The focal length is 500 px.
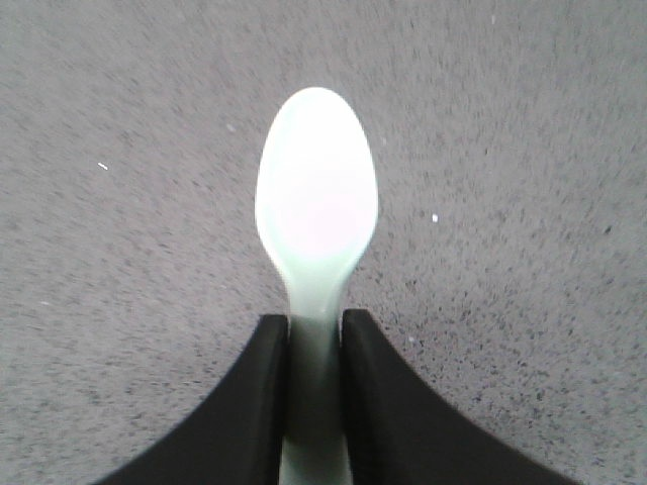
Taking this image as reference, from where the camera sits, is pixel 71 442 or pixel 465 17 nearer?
pixel 71 442

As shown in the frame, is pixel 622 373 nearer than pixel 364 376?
No

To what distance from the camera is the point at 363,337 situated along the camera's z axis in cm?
10.1

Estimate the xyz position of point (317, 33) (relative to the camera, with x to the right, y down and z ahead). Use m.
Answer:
(0.006, -0.154, 0.411)

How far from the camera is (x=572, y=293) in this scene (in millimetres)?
300

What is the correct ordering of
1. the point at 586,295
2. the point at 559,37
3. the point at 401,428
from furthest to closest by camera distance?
the point at 559,37 → the point at 586,295 → the point at 401,428

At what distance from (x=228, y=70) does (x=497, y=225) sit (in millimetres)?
236

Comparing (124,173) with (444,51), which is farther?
(444,51)

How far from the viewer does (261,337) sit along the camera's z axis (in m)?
0.102

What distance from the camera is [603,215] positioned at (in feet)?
1.057

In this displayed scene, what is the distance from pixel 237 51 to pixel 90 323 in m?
0.237

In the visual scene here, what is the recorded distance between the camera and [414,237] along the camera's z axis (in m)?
0.322

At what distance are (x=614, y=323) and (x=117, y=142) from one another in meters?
0.349

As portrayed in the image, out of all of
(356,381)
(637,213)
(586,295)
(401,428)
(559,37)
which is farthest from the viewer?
(559,37)

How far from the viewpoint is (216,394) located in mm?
82

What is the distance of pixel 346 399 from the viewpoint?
108 mm

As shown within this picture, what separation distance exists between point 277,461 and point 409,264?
232 mm

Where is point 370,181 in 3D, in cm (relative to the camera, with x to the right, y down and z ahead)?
(1.6, -1.1, 13.4)

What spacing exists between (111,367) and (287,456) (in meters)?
0.216

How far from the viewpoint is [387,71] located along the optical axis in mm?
389

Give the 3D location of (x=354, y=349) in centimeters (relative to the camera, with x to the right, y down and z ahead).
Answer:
(0.9, 2.5, 9.8)

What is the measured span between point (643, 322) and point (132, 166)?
0.343 metres

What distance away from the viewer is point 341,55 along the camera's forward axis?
399 millimetres
